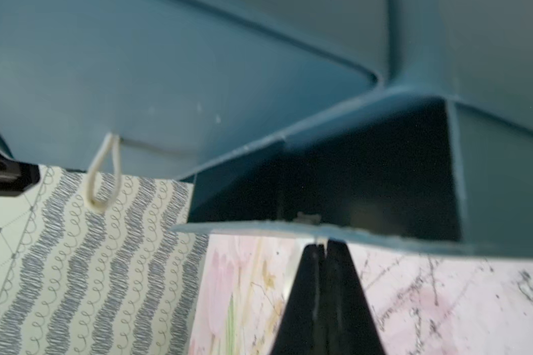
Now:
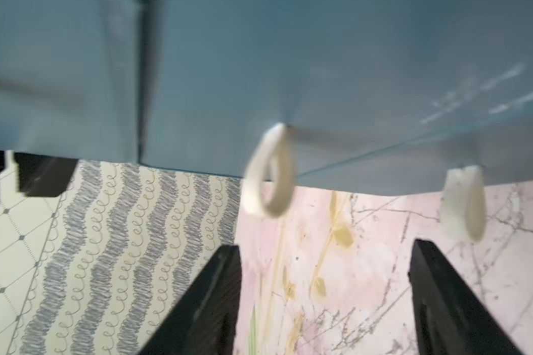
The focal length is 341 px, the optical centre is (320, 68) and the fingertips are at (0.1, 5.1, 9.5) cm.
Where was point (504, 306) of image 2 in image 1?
[448, 291]
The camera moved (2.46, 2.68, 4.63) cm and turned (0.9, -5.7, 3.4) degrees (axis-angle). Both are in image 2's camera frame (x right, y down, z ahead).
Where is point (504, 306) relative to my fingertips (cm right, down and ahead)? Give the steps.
Same point in image 1: (448, 291)
Lens distortion: small
Corrected for the turn = (448, 291) rotated by (-0.9, 5.7, -3.4) degrees = (504, 300)
Parallax in y = 300 - 306 = -6 px, too small to triangulate
Depth ≈ 14.1 cm
Right of the camera ≈ 7.6 cm
Down from the camera ≈ 9.2 cm
From the fingertips = (right, down, depth) - fingertips = (7.6, 9.2, 14.1) - (0.1, 5.1, 9.5) = (7.5, 4.1, 4.6) cm
If I closed now, would that point be between the fingertips? no
